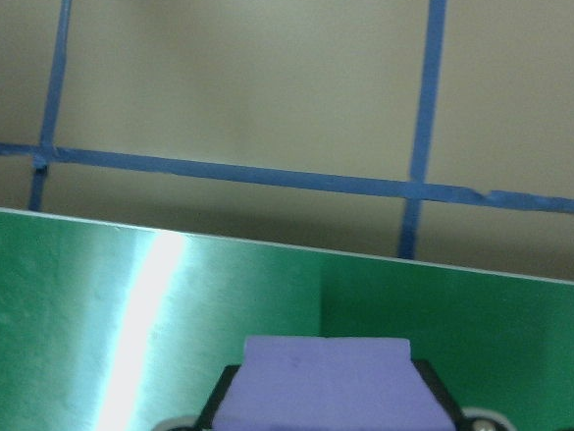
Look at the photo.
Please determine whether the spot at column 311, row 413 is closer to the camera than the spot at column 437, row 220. Yes
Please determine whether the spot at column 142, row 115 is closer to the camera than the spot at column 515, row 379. No
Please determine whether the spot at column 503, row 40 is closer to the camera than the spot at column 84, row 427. No
